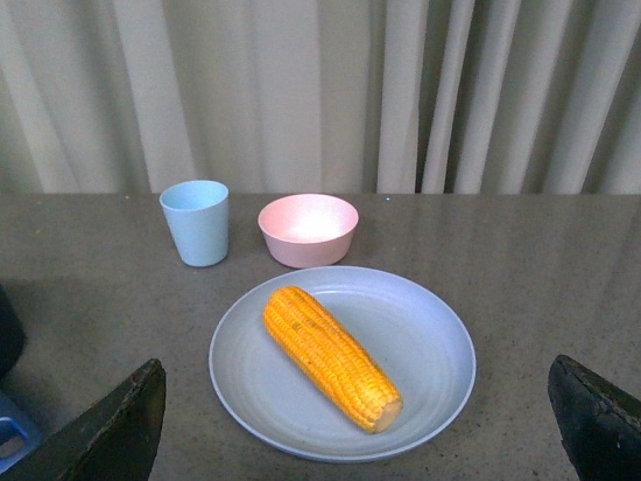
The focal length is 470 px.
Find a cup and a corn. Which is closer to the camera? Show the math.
Cup: pixel (206, 195), depth ≈ 55.6 cm
Corn: pixel (315, 341), depth ≈ 37.8 cm
Depths: 37.8 < 55.6
Answer: corn
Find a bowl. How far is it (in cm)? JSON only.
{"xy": [308, 230], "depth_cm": 60.0}
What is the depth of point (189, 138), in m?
0.657
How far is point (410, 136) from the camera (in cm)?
65.2
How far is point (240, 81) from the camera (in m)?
0.645
